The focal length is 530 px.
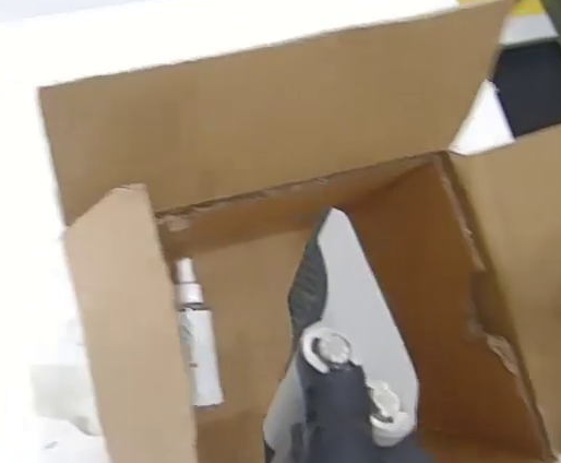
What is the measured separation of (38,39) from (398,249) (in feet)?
1.405

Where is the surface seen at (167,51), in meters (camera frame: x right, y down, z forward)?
(-0.120, -0.201, 0.567)

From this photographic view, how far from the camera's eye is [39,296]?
1.539ft

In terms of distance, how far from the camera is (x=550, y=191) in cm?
44.8

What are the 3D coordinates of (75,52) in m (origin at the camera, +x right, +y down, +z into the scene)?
(-0.217, -0.198, 0.533)

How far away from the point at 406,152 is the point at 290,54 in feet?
0.511

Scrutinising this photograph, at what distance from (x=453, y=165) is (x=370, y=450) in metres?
0.396

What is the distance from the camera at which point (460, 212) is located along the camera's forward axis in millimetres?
454

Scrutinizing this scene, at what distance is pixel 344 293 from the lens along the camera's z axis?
11.0cm

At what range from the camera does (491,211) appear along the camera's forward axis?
0.449m

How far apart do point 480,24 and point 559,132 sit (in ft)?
0.389

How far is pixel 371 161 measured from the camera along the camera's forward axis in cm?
42.9

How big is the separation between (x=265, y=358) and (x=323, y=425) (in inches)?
17.97

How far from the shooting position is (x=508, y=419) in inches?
17.78

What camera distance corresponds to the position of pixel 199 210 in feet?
1.263

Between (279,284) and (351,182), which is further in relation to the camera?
(279,284)

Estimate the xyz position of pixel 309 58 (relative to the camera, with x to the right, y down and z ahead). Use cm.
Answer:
(1.7, -10.4, 32.8)

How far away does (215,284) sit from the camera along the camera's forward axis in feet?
1.737

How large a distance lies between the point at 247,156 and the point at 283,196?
6.9cm
